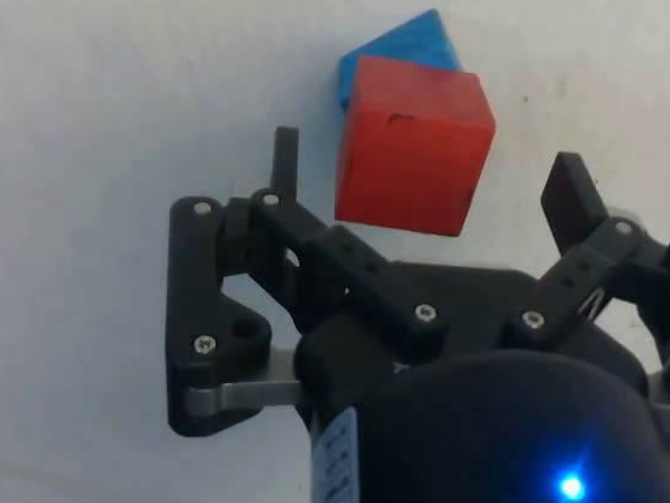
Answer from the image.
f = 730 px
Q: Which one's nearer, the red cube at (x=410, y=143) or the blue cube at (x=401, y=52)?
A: red cube
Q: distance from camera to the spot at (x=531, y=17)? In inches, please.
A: 13.2
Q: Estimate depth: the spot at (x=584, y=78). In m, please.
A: 0.351
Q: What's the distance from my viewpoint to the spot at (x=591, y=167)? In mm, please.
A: 378
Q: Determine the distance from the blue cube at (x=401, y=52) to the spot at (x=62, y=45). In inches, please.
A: 6.3
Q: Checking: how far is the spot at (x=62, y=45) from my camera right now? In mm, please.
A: 349
